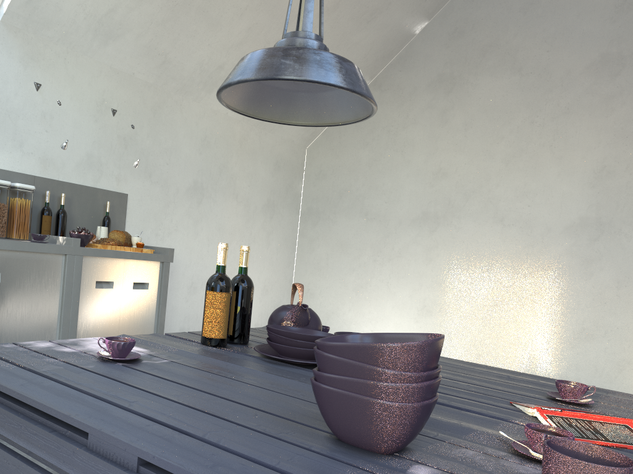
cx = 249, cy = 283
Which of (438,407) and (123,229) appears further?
(123,229)

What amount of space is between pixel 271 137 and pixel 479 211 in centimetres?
210

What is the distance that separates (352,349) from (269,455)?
0.22 meters

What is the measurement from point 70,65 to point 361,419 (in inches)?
139

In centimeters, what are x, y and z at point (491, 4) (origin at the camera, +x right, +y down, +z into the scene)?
(218, -249, 482)

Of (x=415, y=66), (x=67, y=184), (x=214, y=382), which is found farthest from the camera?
(x=415, y=66)

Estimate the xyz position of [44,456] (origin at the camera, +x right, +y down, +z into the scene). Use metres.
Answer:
(-0.37, 0.31, 0.97)

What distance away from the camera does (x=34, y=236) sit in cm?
309

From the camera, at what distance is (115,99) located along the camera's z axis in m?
3.97

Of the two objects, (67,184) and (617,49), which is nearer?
(67,184)

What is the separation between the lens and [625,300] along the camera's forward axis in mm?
4167

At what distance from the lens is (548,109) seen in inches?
178

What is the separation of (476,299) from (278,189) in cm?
221

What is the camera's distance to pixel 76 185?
12.4ft

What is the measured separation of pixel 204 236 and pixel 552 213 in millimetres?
2946

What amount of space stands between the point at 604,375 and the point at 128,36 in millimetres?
4381

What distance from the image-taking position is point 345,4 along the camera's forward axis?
4.48 metres

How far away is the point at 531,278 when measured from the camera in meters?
4.57

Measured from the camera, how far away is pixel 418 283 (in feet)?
17.0

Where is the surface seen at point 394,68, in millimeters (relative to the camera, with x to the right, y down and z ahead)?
(1463, -2138, 5373)

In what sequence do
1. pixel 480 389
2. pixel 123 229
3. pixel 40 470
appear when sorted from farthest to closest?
pixel 123 229, pixel 480 389, pixel 40 470

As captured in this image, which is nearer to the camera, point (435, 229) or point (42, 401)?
point (42, 401)

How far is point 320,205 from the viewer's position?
587cm
